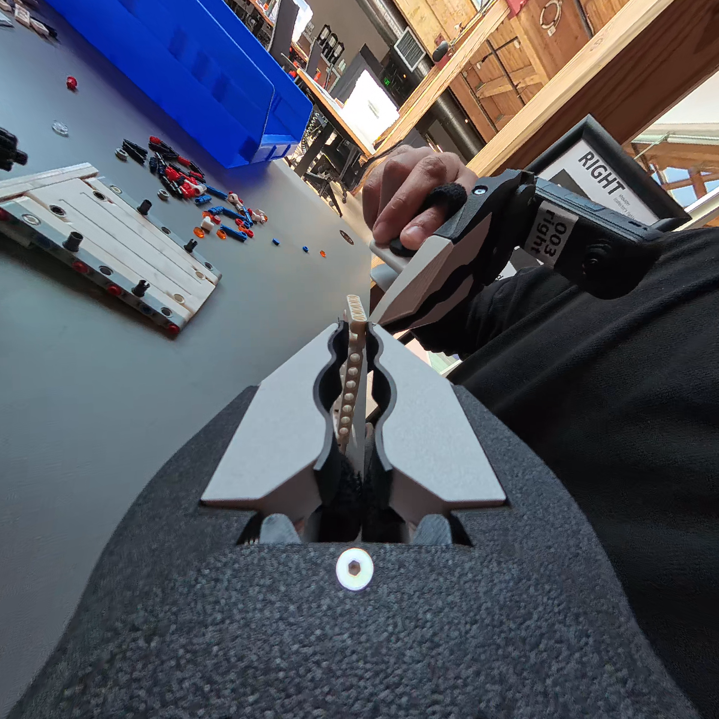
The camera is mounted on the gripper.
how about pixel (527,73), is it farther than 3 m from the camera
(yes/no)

Yes

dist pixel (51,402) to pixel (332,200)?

Approximately 3.72 m

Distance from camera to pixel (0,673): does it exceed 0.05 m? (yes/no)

Yes

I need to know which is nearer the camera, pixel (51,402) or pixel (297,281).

Pixel (51,402)

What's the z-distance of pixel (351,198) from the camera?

Approximately 4.86 m

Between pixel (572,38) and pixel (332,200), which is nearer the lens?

Pixel (332,200)

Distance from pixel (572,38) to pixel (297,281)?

Approximately 6.09 m

